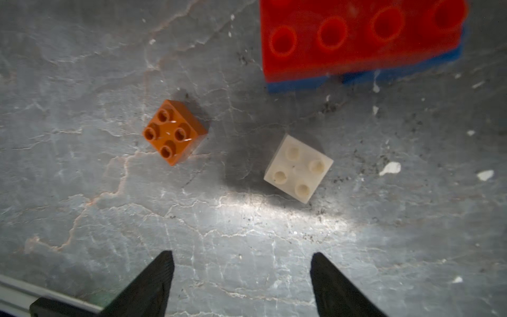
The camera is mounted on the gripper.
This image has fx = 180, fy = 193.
Estimate the white brick near column 299, row 167's real width, not how big it looks in the image. Tell me briefly.
Looks like 32 mm.
Distance from camera: which is greater, the white brick near column 299, row 167 or the long red brick near column 356, row 35? Tell me briefly.
It's the white brick.
what is distance of the brown brick near column 174, row 131 to the camera
Tell me briefly.
It's 118 mm away.
